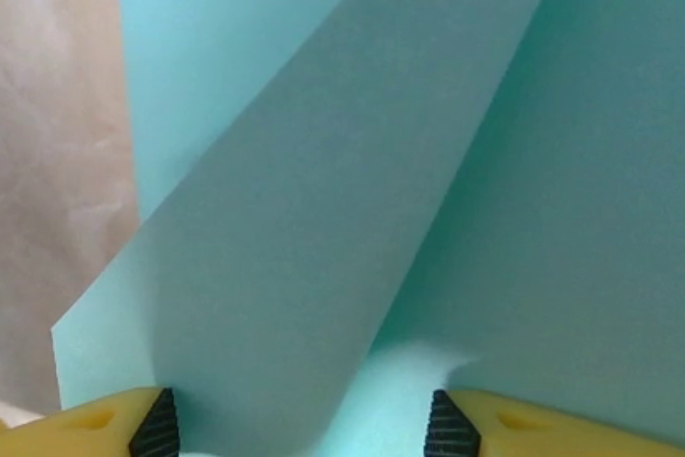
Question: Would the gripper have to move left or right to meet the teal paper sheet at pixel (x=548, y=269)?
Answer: Right, judging by the image.

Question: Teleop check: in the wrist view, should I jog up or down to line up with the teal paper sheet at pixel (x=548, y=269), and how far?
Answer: 28 mm up in the tool frame.

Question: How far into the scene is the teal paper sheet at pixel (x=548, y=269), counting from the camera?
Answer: The camera is 78 mm from the teal paper sheet at pixel (x=548, y=269).

